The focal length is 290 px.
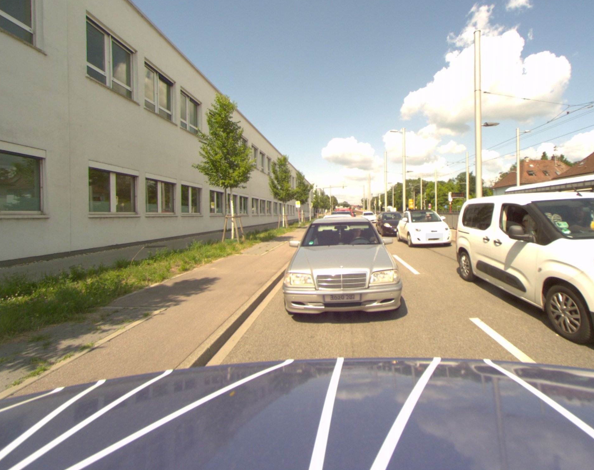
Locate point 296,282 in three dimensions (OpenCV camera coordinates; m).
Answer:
(0.03, 0.63, 3.92)

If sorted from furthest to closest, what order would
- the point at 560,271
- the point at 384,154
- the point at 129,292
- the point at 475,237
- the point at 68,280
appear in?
the point at 384,154 > the point at 68,280 > the point at 129,292 > the point at 475,237 > the point at 560,271

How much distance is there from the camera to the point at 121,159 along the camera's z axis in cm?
1204

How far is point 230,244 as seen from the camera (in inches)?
478

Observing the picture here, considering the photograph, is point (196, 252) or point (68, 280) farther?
point (196, 252)

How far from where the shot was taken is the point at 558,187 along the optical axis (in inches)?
652

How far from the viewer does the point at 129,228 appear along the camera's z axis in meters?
12.6

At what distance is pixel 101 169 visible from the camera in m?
11.2

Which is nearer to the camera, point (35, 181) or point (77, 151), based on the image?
point (35, 181)

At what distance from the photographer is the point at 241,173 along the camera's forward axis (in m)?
12.4

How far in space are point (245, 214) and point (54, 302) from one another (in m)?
21.3

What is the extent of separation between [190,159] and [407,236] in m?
12.6

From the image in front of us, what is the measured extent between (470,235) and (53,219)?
37.3 feet

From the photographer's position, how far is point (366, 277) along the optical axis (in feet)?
12.5

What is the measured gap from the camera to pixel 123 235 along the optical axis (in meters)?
12.3

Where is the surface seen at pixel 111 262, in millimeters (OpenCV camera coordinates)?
(-5546, 779, 9918)

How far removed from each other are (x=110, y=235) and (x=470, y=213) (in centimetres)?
1205

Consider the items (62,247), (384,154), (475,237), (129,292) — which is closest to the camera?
(475,237)

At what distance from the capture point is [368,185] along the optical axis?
66.2 m

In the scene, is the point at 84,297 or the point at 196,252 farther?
the point at 196,252

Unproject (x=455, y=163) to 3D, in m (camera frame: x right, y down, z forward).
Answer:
(14.43, -6.43, 23.66)

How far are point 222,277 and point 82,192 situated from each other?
6.47 meters

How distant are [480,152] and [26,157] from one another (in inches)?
591
